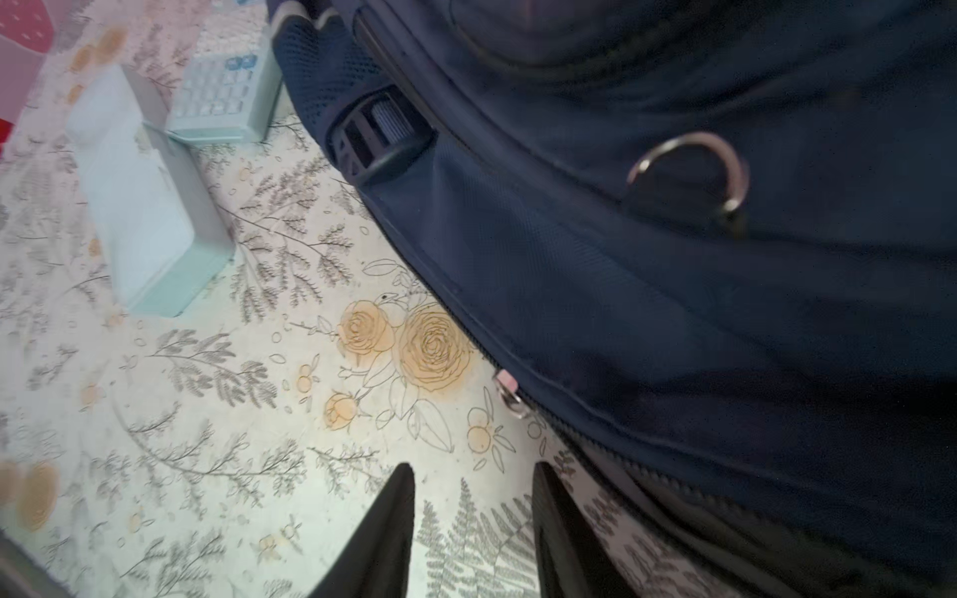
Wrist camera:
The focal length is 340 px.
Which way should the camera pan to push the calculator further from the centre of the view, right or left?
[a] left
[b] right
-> [b] right
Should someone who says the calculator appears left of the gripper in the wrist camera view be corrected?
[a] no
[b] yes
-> [a] no
